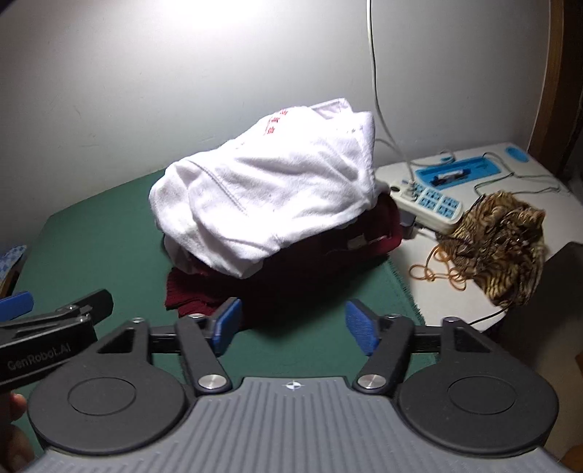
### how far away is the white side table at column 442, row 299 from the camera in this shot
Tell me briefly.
39.8 centimetres from the camera.

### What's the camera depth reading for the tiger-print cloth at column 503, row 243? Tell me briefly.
37.8 centimetres, roughly.

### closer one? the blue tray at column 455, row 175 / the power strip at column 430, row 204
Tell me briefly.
The power strip is closer.

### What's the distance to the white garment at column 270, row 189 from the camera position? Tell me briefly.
The white garment at column 270, row 189 sits about 25.9 centimetres away.

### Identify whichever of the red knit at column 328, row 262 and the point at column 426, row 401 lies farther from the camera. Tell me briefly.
The red knit at column 328, row 262 is deeper.

